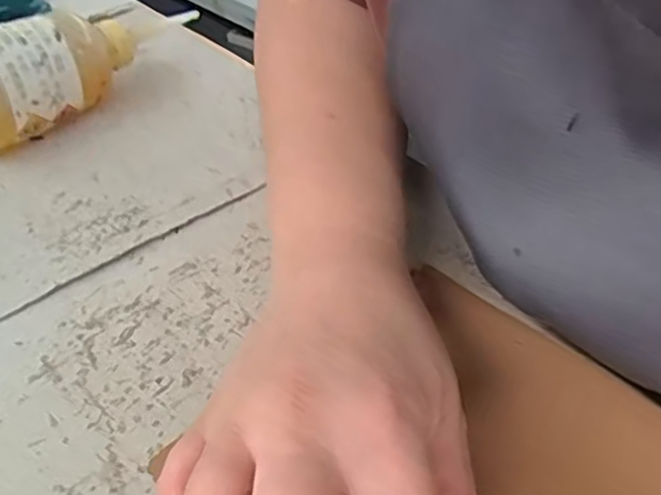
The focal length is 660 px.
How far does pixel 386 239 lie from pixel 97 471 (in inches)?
5.31

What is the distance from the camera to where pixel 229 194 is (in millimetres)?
355

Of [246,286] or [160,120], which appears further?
[160,120]

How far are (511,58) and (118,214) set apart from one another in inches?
8.79

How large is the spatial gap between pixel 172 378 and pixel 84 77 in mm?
240

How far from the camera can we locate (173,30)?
51.3 cm

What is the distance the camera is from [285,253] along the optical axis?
0.850 feet

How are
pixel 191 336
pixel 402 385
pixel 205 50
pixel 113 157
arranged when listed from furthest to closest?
pixel 205 50
pixel 113 157
pixel 191 336
pixel 402 385

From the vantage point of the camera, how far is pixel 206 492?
17.5cm

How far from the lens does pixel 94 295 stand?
0.31 metres

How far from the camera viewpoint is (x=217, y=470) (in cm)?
18.0

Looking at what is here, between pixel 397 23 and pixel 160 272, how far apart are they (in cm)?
15.4

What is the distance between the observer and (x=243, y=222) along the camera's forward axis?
0.34 metres

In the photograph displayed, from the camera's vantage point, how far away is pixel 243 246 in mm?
323

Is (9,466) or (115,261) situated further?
(115,261)

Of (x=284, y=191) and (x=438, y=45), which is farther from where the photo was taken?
(x=284, y=191)

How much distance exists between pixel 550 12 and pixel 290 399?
0.446 feet

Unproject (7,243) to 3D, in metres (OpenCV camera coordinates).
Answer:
(-0.166, -0.002, 0.342)

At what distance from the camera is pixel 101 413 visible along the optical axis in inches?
10.00

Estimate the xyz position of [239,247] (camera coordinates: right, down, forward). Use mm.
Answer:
(-44, 0, 323)

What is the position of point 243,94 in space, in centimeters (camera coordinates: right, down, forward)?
(-5.6, -9.9, 44.2)

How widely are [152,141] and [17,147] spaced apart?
0.09 meters

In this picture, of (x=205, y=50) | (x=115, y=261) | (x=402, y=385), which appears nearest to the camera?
(x=402, y=385)
